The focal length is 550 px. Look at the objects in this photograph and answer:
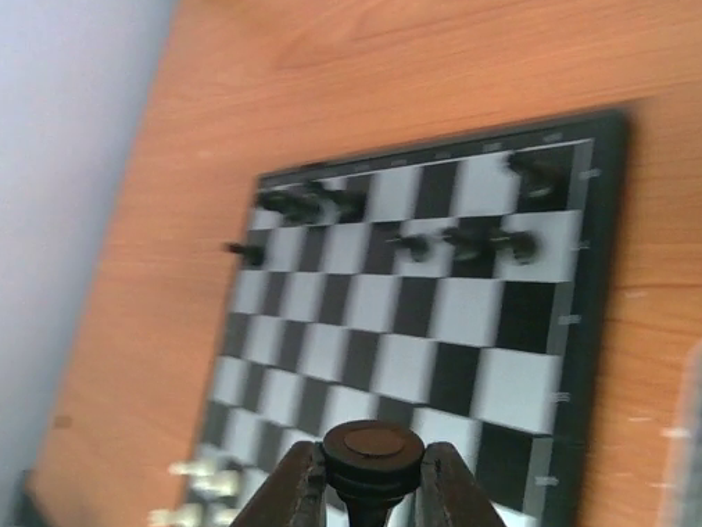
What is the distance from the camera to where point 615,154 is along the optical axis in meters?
0.225

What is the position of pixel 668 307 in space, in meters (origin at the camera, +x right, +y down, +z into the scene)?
(0.124, 0.017, 0.207)

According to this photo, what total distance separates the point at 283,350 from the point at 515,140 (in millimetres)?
189

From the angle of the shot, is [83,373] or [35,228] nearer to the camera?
[83,373]

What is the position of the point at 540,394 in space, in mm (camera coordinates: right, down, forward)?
(78, 54, 219)

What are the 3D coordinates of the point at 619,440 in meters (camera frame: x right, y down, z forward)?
(0.106, 0.070, 0.207)

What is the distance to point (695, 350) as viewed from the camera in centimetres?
19.6

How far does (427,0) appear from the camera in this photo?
361 millimetres

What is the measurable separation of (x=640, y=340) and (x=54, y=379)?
72.6 cm

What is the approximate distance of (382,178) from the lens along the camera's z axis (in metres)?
0.324

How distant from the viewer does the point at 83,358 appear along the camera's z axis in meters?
0.650

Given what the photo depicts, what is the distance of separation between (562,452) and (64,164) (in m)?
0.710

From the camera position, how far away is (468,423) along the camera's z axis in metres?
0.240

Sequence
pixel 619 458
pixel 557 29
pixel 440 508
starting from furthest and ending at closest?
pixel 557 29, pixel 619 458, pixel 440 508

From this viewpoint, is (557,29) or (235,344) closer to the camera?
(557,29)

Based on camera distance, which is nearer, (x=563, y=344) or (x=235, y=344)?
(x=563, y=344)

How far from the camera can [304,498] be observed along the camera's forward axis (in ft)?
0.220

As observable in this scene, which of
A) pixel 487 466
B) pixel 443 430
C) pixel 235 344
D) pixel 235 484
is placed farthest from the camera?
pixel 235 344

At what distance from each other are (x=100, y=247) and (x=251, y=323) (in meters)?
0.455

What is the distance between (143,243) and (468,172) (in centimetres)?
43.9

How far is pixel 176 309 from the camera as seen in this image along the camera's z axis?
0.507 m

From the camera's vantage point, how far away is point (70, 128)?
28.24 inches

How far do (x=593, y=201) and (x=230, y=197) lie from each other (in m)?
0.336
